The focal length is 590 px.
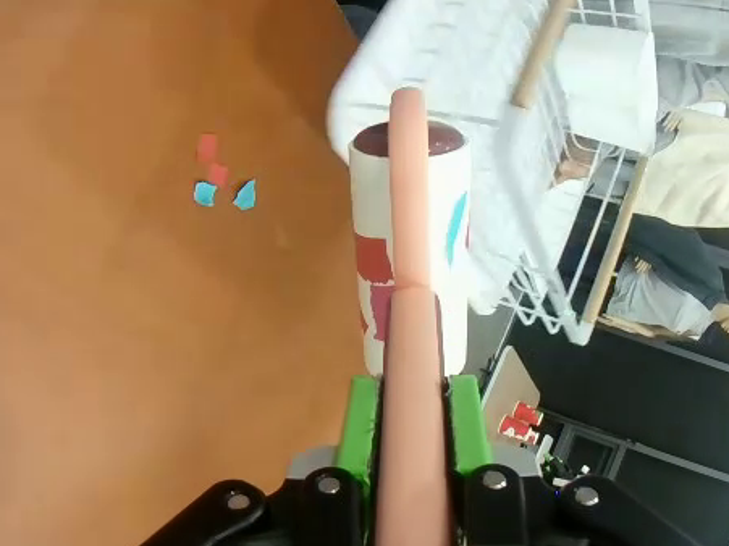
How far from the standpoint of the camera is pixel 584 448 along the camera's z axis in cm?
436.9

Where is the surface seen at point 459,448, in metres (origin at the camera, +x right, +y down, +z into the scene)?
(0.021, 0.039, 0.124)

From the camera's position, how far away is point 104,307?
42.2cm

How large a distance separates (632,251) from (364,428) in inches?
104.04

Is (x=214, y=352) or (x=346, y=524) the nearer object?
(x=346, y=524)

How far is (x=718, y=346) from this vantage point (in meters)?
4.10

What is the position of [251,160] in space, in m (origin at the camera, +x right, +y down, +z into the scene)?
(-0.102, -0.100, 0.514)

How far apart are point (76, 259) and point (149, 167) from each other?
89 millimetres

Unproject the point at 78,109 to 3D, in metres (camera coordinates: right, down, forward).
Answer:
(-0.193, -0.107, 0.350)

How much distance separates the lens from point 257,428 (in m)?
0.65

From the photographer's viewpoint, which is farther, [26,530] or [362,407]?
[26,530]

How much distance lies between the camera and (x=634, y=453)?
4193 mm

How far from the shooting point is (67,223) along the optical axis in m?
0.37

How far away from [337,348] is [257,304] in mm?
195

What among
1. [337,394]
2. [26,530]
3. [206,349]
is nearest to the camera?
[26,530]

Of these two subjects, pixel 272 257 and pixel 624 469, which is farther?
pixel 624 469

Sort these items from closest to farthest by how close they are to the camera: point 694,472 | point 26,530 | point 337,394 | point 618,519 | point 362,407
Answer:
1. point 618,519
2. point 362,407
3. point 26,530
4. point 337,394
5. point 694,472

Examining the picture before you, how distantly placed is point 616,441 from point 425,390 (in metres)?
4.78

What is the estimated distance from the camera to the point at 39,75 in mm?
316

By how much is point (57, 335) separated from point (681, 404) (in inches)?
186.70

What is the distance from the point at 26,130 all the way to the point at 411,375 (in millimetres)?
311

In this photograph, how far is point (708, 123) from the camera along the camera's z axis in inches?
69.22

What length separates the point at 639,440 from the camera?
4204 mm
